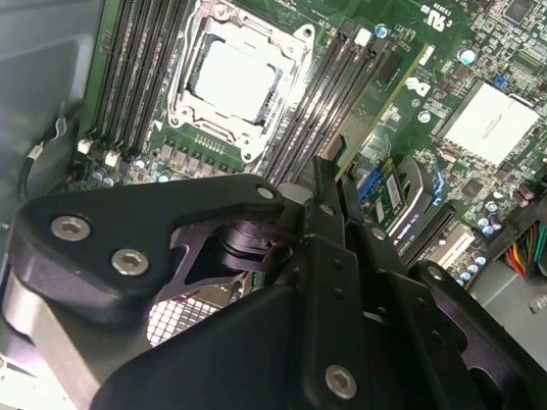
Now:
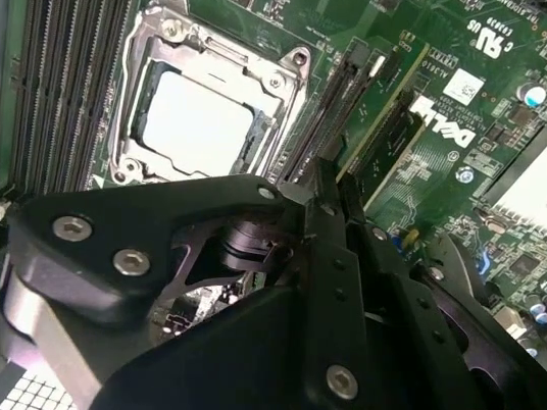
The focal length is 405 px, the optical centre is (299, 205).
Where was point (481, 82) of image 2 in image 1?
[432, 48]
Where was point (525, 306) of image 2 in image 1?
[475, 223]
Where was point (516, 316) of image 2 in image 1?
[468, 230]
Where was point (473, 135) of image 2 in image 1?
[428, 87]
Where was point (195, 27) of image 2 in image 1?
[236, 9]
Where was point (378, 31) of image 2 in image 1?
[360, 12]
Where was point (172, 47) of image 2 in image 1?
[220, 23]
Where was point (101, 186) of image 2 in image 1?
[159, 129]
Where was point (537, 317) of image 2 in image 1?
[483, 230]
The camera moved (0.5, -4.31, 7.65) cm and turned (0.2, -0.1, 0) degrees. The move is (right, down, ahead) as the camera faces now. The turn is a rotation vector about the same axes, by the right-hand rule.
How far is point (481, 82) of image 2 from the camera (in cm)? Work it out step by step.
Same point in image 1: (432, 48)
Lens distortion: small
Without the rotation = (432, 48) rotated by (-0.2, 0.1, 0) degrees = (433, 50)
Shift in x = 433 − 481 = -48 px
Pixels from centre = 433 − 299 = 134 px
Depth = (focal length × move right − pixels from centre × move ahead) / shift = (405 × 0.5 − 134 × 7.65) / (-48) = (202.5 − 1025.1) / (-48) = -822.6 / (-48) = 17.1 cm
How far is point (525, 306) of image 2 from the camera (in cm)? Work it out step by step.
Same point in image 1: (475, 223)
Lens distortion: small
Without the rotation = (475, 223) rotated by (-0.2, 0.1, 0) degrees = (476, 224)
Shift in y = 224 − 306 = -82 px
Pixels from centre = 224 − 205 = 19 px
Depth = (focal length × move down − pixels from centre × move ahead) / shift = (405 × (-4.31) − 19 × 7.65) / (-82) = (-1745.55 − 145.35) / (-82) = -1890.9 / (-82) = 23.1 cm
